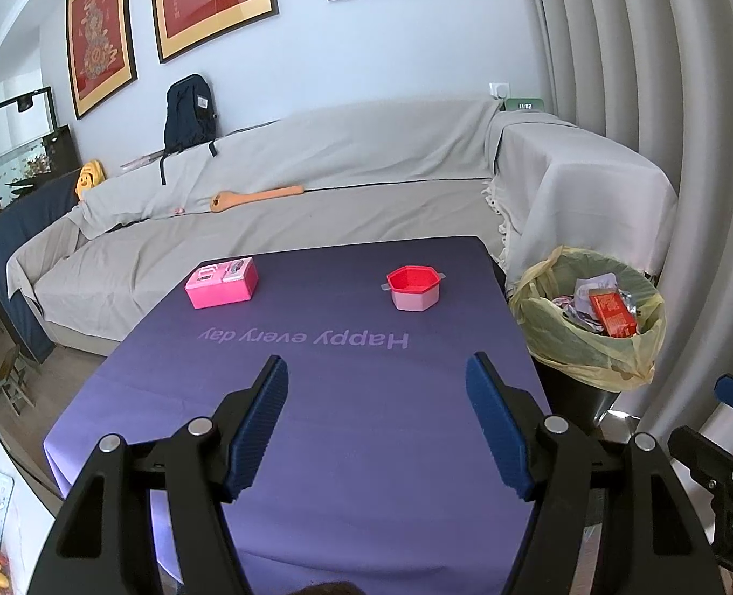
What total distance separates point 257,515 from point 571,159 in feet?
2.125

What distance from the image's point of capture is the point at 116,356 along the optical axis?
0.413m

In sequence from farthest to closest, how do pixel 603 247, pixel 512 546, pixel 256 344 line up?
1. pixel 603 247
2. pixel 256 344
3. pixel 512 546

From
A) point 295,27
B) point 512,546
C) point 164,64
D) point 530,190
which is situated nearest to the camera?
point 512,546

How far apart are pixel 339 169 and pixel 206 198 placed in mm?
627

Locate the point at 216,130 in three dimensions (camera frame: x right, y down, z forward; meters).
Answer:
(-0.732, -0.796, 1.330)

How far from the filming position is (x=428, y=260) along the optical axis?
534mm

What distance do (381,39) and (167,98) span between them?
3.460 ft

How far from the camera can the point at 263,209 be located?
1.012 m

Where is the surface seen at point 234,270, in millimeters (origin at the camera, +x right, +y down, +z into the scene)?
(-213, -42, 502)

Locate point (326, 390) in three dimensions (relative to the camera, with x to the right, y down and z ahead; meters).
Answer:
(-0.041, 0.094, 0.323)

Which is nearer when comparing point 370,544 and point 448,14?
point 370,544

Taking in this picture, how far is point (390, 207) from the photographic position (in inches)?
33.37

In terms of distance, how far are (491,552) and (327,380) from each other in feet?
0.753

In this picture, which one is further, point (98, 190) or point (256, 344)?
point (98, 190)

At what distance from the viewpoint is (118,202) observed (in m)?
1.381

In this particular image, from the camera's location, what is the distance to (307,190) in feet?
3.759

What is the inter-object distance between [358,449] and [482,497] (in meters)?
0.110

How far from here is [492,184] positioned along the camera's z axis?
0.933m

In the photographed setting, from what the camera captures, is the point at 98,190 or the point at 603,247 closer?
the point at 603,247

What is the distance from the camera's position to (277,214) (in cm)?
95.4

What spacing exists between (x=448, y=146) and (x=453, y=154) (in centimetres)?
3.0

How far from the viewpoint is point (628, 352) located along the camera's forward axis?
306 mm
